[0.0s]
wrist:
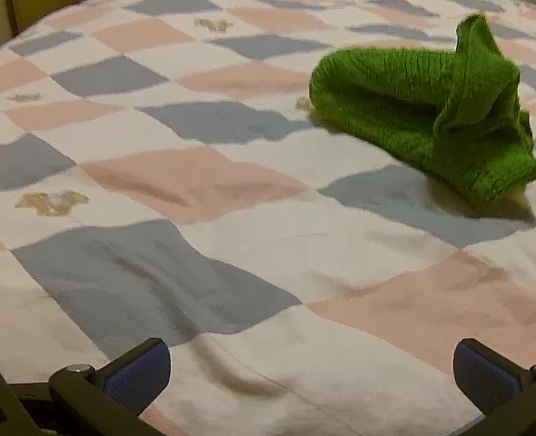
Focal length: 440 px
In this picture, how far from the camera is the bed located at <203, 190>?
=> Approx. 0.392 m.
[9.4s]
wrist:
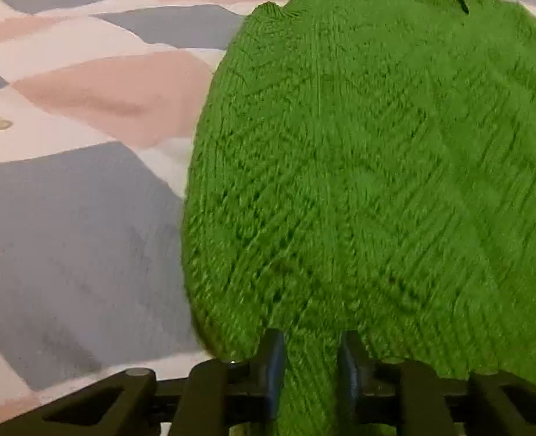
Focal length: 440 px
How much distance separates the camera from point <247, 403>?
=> Approx. 0.092 m.
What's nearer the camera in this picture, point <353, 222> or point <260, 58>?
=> Point <353, 222>.
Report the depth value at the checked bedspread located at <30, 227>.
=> Approx. 0.176 m.
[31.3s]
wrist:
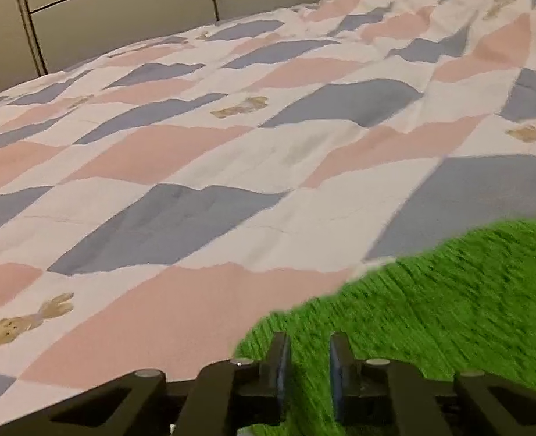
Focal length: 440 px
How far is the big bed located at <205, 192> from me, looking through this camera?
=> Approx. 0.401 m.
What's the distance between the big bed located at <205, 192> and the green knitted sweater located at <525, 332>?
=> Approx. 0.307 m.
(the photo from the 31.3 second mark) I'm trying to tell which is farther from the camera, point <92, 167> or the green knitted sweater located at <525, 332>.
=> Point <92, 167>.
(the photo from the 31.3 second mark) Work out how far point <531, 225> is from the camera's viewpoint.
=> Approx. 0.192 m.
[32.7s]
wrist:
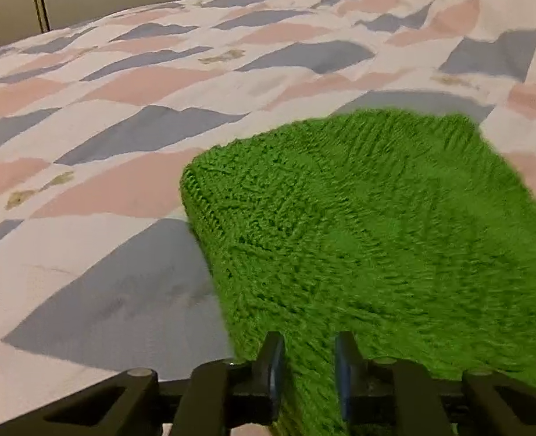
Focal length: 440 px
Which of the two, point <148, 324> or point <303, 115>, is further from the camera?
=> Point <303, 115>.
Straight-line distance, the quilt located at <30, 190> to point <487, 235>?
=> Approx. 0.403 m.
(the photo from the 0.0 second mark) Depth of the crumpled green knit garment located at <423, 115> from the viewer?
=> Approx. 0.403 m.
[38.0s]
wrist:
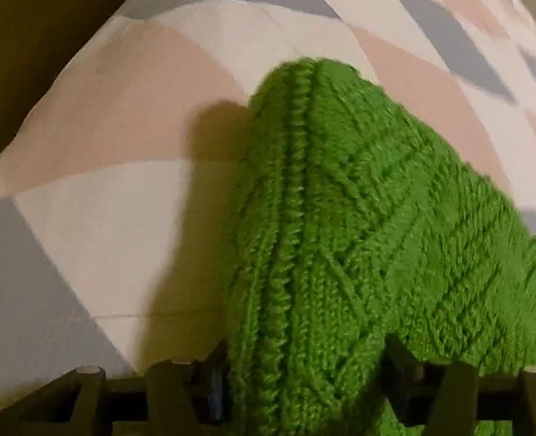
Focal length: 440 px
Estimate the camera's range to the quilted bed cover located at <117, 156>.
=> Approx. 0.173 m.
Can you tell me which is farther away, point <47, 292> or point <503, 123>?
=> Point <503, 123>.
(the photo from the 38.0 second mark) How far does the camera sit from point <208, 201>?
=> Approx. 0.183 m.
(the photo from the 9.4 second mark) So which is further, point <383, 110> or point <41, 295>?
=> Point <383, 110>.
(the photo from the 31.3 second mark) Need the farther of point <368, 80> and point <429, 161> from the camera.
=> Point <368, 80>.
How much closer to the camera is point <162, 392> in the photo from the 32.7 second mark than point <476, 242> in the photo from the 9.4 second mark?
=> 0.089 m.
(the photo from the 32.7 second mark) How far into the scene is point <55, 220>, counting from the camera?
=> Approx. 0.318 m.
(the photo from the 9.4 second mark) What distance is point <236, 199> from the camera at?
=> Approx. 0.182 m.
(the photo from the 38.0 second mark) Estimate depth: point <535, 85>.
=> Approx. 0.504 m.
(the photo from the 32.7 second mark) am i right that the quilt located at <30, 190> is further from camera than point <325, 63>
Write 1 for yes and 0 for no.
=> 0
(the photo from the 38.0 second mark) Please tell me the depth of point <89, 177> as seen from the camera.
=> Approx. 0.164 m.
